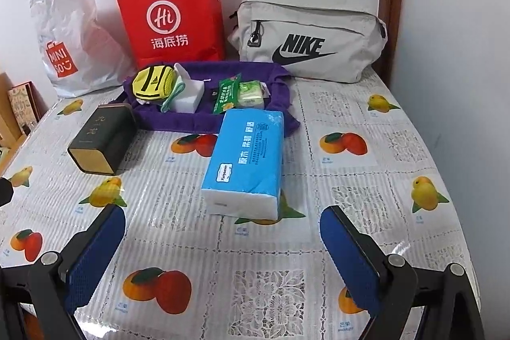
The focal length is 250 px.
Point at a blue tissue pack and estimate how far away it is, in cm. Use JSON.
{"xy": [241, 184], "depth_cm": 27.3}
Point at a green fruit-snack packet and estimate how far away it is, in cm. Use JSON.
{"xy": [228, 89], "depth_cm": 50.0}
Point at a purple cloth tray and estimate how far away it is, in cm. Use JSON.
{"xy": [151, 119], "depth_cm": 43.9}
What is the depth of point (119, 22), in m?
0.641
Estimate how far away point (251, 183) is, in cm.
27.3
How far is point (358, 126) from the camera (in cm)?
40.3
